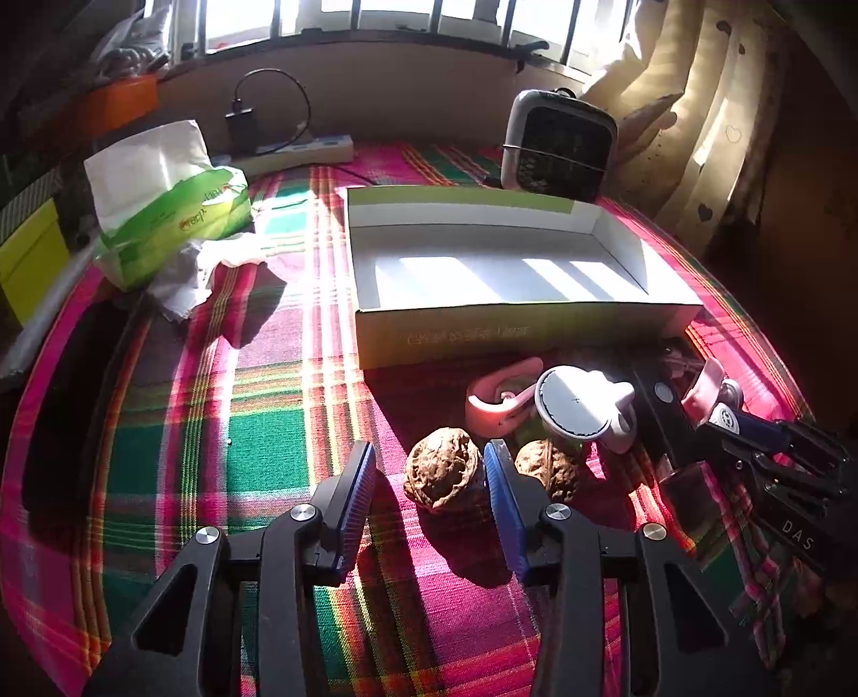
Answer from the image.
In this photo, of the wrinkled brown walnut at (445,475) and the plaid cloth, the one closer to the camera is the wrinkled brown walnut.
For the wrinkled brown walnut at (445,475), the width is 26 millimeters.
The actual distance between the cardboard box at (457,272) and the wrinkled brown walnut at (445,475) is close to 146 millimeters.
